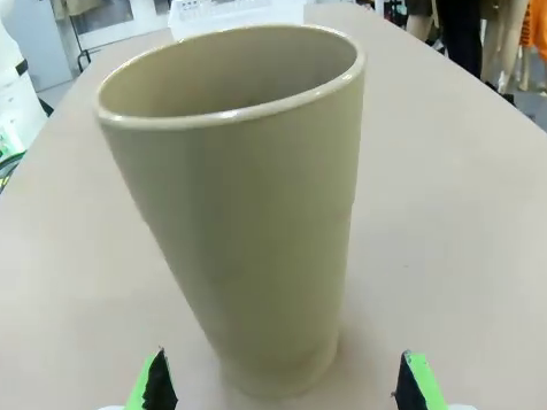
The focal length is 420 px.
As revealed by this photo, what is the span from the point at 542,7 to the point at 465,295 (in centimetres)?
265.4

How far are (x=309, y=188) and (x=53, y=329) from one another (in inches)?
8.78

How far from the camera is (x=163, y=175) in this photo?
10.8cm

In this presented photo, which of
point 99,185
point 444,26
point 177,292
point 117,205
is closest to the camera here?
point 177,292

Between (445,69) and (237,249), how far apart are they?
50.0cm

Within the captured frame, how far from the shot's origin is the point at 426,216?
0.29 m

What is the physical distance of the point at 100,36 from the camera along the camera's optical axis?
3.42 metres

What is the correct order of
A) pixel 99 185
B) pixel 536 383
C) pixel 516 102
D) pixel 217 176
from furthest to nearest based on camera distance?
pixel 516 102 → pixel 99 185 → pixel 536 383 → pixel 217 176

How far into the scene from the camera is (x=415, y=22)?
2067mm

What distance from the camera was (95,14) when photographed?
3301mm

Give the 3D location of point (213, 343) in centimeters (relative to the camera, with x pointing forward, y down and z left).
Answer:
(18.2, 6.3, 2.8)

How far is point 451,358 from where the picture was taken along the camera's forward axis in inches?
7.85

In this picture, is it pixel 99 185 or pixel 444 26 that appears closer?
pixel 99 185

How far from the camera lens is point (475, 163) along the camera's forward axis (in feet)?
1.10

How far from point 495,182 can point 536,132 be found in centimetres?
11.9

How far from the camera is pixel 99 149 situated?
439 millimetres

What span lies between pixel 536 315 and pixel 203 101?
219 mm

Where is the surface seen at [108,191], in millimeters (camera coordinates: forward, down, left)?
(368, -15, 153)

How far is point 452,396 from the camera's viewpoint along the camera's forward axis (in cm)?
18.2

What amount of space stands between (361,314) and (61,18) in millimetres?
3851

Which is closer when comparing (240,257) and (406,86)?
(240,257)

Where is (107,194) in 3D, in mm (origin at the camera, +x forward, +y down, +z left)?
(364, -11, 153)

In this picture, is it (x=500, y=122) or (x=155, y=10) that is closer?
(x=500, y=122)
